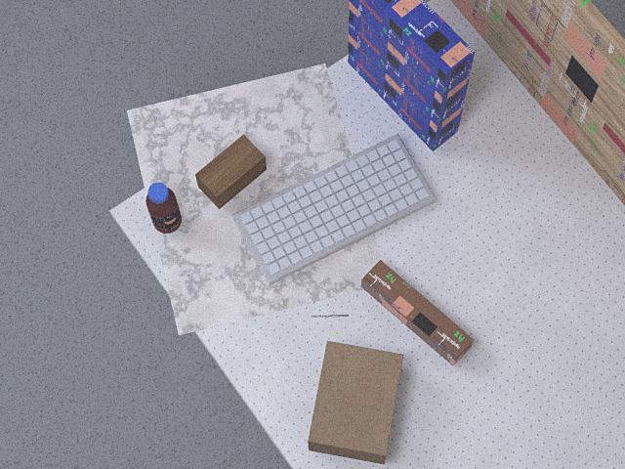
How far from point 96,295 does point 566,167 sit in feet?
3.689

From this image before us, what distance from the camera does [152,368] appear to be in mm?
2869

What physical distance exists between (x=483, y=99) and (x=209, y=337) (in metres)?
0.599

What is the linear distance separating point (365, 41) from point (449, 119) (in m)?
0.180

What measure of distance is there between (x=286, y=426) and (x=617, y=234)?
1.992 ft

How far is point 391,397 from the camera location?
6.723 feet

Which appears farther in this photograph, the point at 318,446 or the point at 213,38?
the point at 213,38

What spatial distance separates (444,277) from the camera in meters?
2.187

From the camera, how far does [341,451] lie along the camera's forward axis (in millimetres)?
2058

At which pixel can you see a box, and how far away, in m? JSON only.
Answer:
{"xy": [417, 313], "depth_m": 2.126}

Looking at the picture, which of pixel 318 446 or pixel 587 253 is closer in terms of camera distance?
pixel 318 446

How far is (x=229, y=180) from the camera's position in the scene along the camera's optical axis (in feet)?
7.169

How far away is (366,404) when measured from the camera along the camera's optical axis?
2.046m

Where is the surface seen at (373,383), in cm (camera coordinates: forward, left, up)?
(205.6, -9.0, -22.0)

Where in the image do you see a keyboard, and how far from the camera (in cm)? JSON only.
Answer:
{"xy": [333, 208], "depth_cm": 220.9}

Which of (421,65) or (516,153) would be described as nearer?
(421,65)

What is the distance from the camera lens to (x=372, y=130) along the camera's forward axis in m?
2.272

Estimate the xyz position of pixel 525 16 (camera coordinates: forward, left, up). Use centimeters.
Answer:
(212.5, -32.6, 33.4)

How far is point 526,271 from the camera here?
7.180 ft
